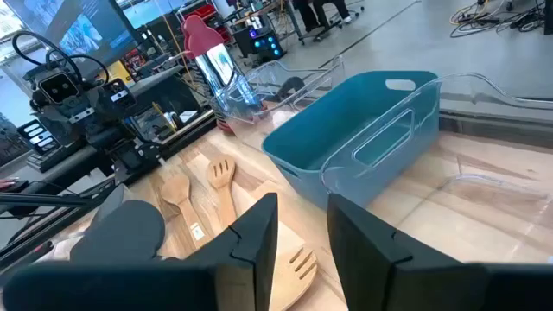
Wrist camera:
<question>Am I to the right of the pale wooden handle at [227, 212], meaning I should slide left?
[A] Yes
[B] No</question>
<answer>A</answer>
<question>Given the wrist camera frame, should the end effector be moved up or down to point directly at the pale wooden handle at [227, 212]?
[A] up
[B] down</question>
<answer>B</answer>
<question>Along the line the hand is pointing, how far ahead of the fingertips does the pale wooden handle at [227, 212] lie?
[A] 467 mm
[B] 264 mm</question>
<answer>B</answer>
